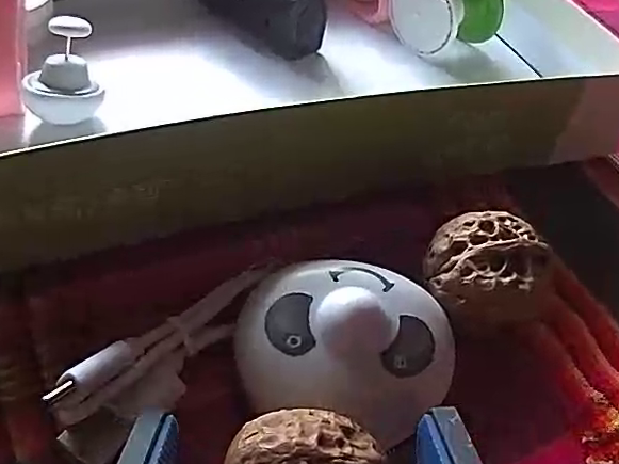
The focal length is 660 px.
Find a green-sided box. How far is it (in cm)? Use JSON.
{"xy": [191, 187], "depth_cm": 15.0}
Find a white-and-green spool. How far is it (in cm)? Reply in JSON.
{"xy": [446, 5], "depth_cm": 21.3}
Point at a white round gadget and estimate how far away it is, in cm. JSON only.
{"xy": [345, 352], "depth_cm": 12.5}
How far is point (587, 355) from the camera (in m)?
0.15
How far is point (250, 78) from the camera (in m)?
0.21
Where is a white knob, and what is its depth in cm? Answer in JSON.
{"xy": [63, 91], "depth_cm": 17.5}
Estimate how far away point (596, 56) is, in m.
0.21
